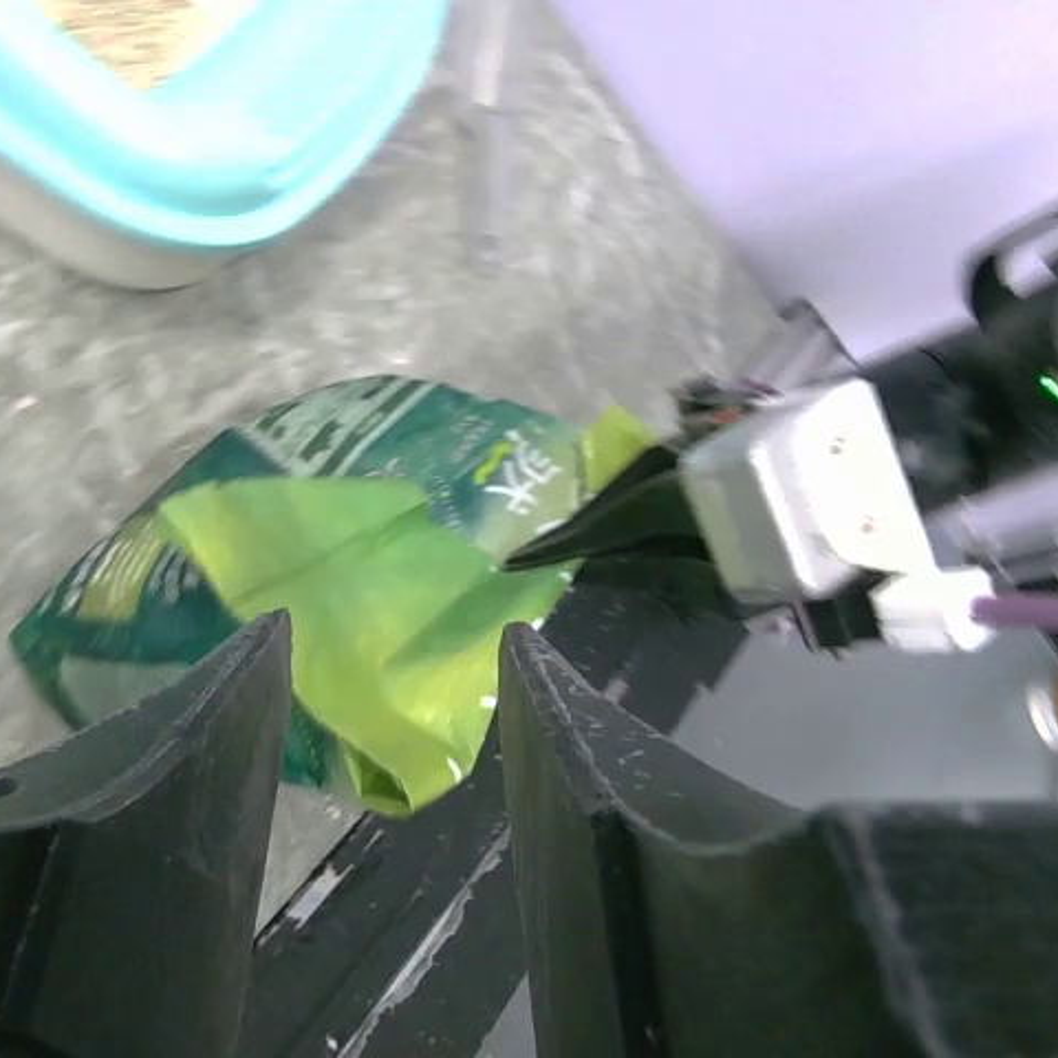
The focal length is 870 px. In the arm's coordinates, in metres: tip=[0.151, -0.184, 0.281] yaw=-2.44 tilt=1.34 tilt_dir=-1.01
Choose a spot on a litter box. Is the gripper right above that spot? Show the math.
Litter box: pixel (135, 181)
Going straight down, the gripper lands at: (90, 799)
Error right in the image ≈ -0.042 m (as if seen from straight overhead; perspective puts the point's pixel right of the landing spot)
Error up in the image ≈ 0.231 m
Image right, in the arm's axes = (cos(yaw), sin(yaw)) = (cos(-2.44), sin(-2.44)) = (-0.764, -0.645)
Image up, in the arm's axes = (-sin(yaw), cos(yaw)) = (0.645, -0.764)
Move = error right × image right + error up × image up = -0.042 × (-0.764, -0.645) + 0.231 × (0.645, -0.764) = (0.181, -0.149) m
Target = tip + move = (0.151, -0.184) + (0.181, -0.149) = (0.332, -0.333) m
Length of the move = √(0.181² + (-0.149)²) = 0.234 m
Lined up (within 0.02 m)? 0.234 ≥ 0.02, so no
